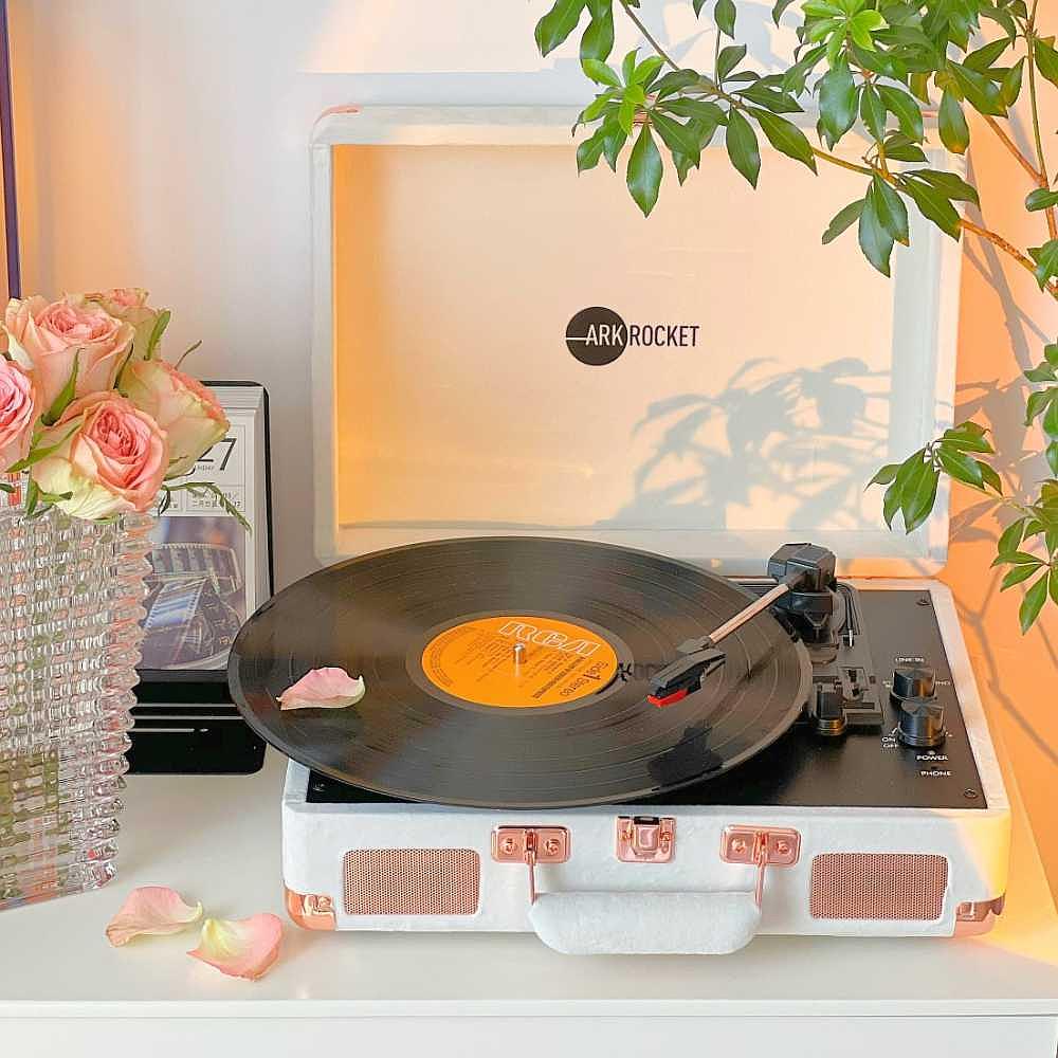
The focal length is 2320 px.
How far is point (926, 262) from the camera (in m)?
1.328
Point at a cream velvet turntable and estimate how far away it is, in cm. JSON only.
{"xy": [617, 565], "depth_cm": 125.8}
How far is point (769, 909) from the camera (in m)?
1.085
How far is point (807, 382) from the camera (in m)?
1.359
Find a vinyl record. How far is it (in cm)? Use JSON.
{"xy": [516, 673], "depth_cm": 116.1}
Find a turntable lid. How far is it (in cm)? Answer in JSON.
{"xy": [683, 382], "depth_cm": 135.7}
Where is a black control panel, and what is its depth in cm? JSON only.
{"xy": [847, 718], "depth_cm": 115.2}
